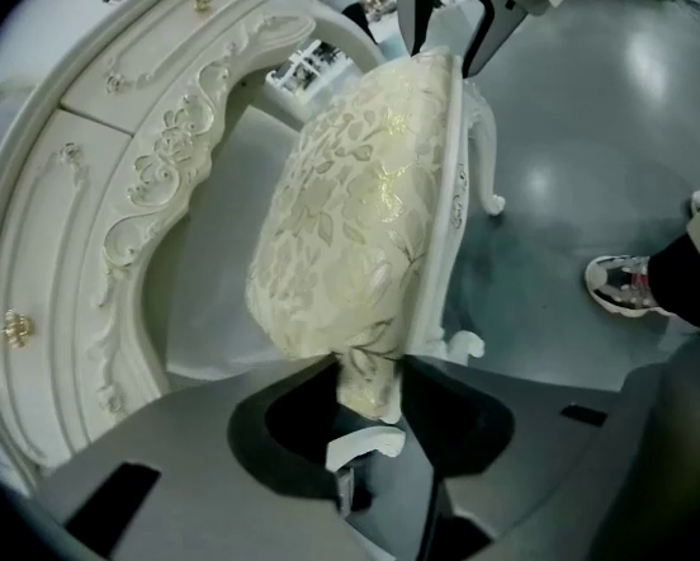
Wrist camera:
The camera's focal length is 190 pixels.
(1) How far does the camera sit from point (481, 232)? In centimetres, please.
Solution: About 41.7 cm.
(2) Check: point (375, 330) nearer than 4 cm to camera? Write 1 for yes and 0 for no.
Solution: 0
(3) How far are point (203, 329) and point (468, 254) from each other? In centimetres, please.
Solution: About 77.9 cm.
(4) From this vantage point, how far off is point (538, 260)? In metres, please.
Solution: About 0.311 m.
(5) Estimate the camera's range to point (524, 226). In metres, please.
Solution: About 0.338 m.
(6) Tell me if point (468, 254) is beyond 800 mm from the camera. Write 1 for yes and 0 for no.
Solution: 0
